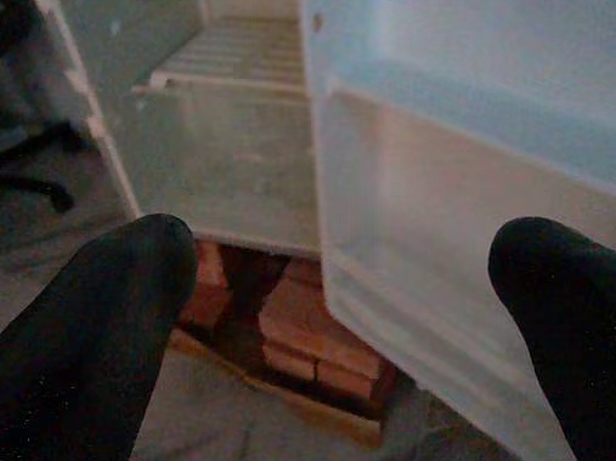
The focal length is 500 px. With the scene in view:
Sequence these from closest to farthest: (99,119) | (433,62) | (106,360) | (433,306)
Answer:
(106,360), (433,62), (433,306), (99,119)

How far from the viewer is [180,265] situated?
96 mm

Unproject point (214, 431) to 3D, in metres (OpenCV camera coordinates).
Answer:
(-0.159, 0.340, 0.844)

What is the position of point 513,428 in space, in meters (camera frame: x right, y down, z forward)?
(0.205, 0.199, 0.494)

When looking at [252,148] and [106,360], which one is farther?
[252,148]

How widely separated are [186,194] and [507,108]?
65.7 cm

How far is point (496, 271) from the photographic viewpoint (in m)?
0.10

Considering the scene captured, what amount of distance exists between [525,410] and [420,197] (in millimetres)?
233

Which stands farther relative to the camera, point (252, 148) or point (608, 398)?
point (252, 148)

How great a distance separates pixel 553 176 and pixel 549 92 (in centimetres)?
6.3

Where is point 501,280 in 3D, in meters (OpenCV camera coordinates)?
(0.040, 0.010, 0.102)

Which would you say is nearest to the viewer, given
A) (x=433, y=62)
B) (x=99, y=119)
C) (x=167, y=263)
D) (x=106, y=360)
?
(x=106, y=360)

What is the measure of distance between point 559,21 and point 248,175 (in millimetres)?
636

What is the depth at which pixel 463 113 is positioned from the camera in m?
0.38

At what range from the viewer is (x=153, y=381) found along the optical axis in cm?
8.7

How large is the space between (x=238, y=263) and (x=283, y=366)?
0.781ft

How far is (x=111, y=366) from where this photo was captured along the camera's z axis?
7.0 cm

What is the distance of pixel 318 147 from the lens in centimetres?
46.4

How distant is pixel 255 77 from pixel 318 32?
36.3cm

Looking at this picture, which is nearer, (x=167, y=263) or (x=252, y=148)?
(x=167, y=263)

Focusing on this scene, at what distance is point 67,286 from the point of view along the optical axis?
0.07 m

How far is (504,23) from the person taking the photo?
0.35 m

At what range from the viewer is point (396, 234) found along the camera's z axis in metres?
0.56
